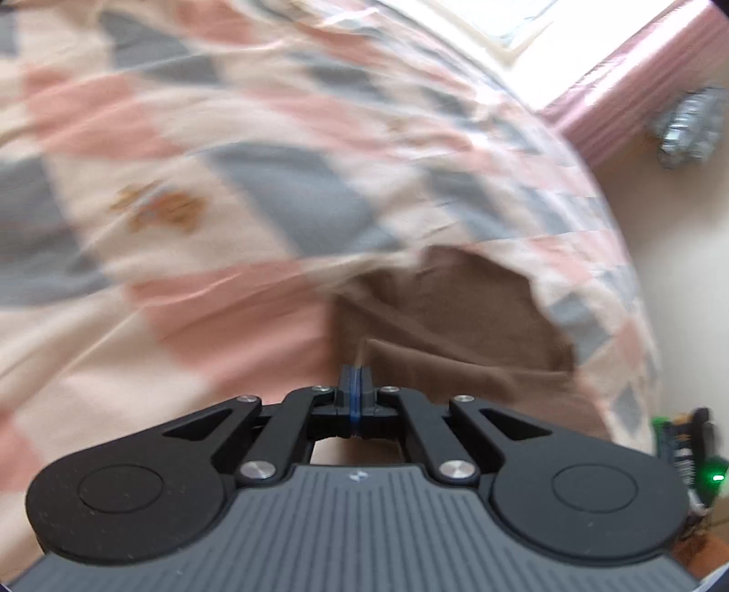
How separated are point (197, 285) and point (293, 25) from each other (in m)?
0.508

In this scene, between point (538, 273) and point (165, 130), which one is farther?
point (538, 273)

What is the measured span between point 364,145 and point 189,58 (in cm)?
24.9

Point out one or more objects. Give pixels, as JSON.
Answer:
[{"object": "wall", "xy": [675, 273]}, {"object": "green light", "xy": [711, 474]}]

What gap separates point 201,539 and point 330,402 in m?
0.069

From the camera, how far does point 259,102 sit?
12.98 inches

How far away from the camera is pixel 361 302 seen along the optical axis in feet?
0.909

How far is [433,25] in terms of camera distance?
1331mm

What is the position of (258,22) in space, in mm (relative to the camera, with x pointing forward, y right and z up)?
(391, -156, 422)

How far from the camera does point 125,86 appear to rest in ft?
0.773

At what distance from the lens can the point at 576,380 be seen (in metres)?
0.418

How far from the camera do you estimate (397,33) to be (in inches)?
25.58

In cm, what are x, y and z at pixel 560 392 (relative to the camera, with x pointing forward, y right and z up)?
(37.5, 26.6, -13.2)

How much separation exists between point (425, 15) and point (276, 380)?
2043 mm

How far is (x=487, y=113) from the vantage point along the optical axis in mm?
707

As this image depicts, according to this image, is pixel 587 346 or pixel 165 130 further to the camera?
pixel 587 346

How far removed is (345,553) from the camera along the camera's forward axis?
1.61 inches

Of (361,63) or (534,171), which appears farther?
(534,171)
